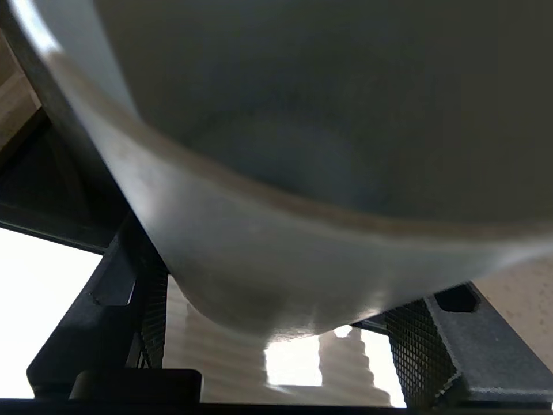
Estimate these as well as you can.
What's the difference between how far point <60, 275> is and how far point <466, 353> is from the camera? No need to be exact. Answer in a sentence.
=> The difference in camera distance, point <60, 275> minus point <466, 353>, is 60 millimetres.
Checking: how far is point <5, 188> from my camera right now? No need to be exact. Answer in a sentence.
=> Relative to the camera, point <5, 188> sits at a depth of 157 millimetres.
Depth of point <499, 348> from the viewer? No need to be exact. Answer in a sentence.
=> Seen from the camera, point <499, 348> lies at a depth of 81 millimetres.
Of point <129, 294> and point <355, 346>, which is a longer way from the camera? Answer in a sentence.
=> Of the pair point <129, 294> and point <355, 346>, the one farther out is point <355, 346>.
